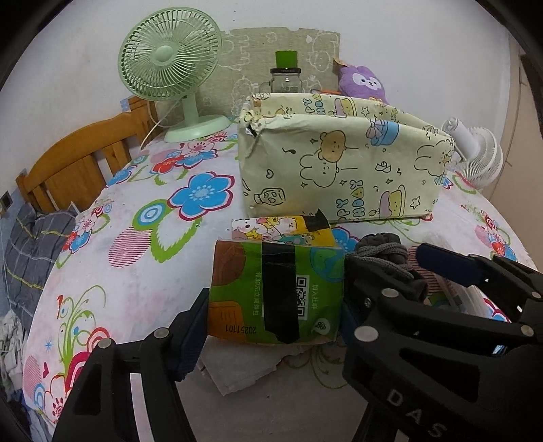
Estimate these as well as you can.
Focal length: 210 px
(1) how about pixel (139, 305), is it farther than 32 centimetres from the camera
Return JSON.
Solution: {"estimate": false}
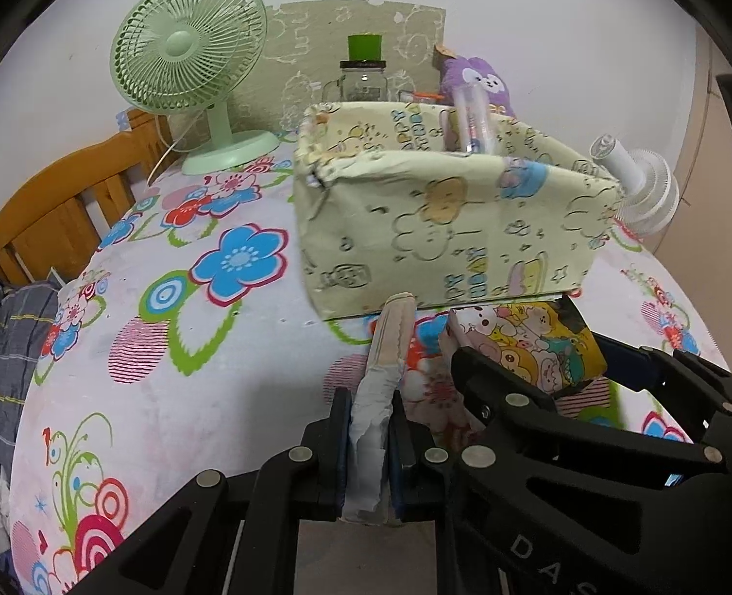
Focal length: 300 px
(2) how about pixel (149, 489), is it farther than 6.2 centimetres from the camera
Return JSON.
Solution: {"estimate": true}
